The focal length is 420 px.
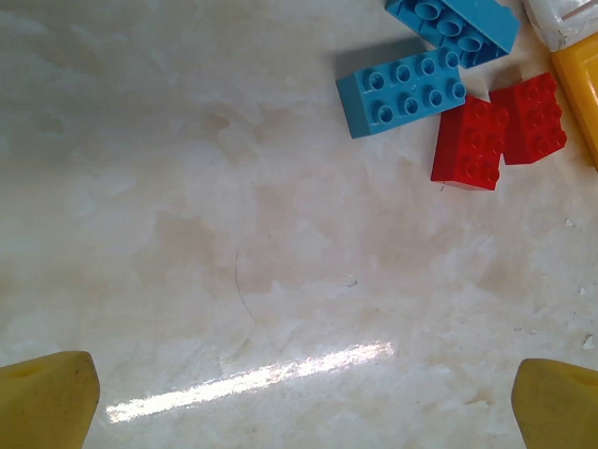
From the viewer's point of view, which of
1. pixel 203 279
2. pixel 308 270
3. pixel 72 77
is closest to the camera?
pixel 72 77

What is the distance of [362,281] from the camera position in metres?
0.232

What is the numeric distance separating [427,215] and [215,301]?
0.131 m

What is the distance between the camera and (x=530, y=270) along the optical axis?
0.283 meters

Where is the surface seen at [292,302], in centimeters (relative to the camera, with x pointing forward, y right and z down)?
(21.6, -0.3, 4.0)

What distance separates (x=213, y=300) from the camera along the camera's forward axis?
0.200 meters

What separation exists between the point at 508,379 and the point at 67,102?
0.306 m

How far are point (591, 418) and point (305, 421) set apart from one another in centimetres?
17.7

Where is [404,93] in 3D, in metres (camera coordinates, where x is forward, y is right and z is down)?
(0.210, 0.053, -0.066)

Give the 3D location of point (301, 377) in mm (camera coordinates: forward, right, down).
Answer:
(222, 1, 81)

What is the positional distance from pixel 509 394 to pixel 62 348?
27.6 cm

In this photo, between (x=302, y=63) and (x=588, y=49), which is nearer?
(x=302, y=63)

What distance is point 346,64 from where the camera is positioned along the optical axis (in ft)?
0.714

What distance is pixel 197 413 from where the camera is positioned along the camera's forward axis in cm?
20.2

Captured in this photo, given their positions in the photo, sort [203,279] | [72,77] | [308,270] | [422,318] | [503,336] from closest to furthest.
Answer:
[72,77], [203,279], [308,270], [422,318], [503,336]

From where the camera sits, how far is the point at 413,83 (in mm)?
212

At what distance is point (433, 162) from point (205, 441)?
194 millimetres

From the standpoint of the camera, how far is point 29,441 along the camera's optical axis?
0.073 metres

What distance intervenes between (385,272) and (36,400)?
18.9 cm

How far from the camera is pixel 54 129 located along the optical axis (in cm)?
17.0

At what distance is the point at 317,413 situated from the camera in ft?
0.747

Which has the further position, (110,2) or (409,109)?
(409,109)

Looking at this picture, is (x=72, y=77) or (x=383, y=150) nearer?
(x=72, y=77)
